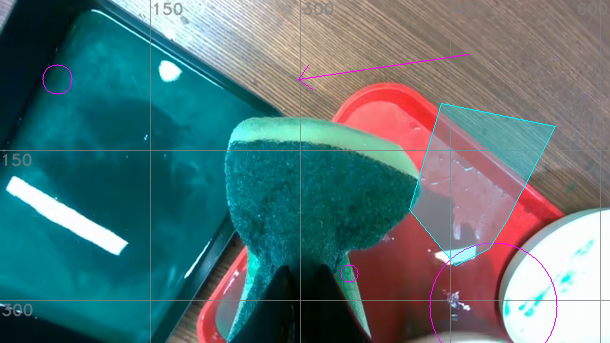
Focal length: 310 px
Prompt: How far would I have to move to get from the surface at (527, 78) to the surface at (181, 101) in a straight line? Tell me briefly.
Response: Around 12.2 inches.

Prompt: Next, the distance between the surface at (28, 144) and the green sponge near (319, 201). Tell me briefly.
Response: Roughly 10.2 inches in a straight line.

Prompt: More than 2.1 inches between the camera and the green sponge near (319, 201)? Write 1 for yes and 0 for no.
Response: 1

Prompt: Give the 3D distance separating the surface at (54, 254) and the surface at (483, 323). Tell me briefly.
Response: It comes to 16.6 inches.

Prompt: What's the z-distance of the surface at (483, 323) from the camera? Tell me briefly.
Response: That's 13.2 inches.

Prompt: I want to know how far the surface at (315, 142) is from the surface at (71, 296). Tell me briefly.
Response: 11.5 inches or so.

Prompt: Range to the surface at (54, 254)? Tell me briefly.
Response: Close to 10.0 inches.

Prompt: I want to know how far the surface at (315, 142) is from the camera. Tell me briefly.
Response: Close to 3.5 inches.

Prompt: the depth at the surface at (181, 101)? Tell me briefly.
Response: About 9.6 inches.

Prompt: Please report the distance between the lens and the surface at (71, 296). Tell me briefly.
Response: Maybe 10.4 inches.

